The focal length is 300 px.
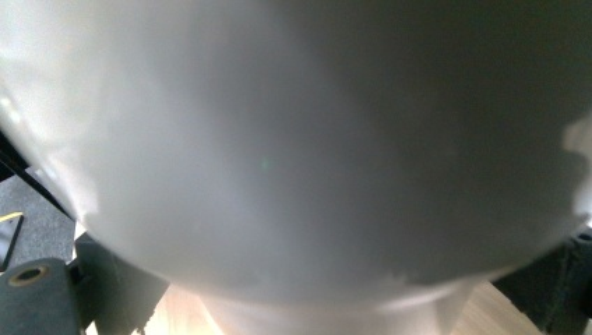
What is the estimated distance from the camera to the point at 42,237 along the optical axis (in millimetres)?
1275

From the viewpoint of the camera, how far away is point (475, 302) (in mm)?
167

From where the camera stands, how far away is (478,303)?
0.166 metres

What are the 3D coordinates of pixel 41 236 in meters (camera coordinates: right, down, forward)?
(-1.085, 0.297, 1.285)

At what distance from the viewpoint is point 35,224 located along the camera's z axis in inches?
52.86

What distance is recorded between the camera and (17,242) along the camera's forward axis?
1269 millimetres

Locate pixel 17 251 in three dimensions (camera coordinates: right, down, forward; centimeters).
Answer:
(-113.3, 34.6, 123.0)

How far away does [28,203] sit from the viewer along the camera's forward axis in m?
1.462

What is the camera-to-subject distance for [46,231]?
130.7cm

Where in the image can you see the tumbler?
[293,140]

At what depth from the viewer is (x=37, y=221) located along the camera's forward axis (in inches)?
53.47
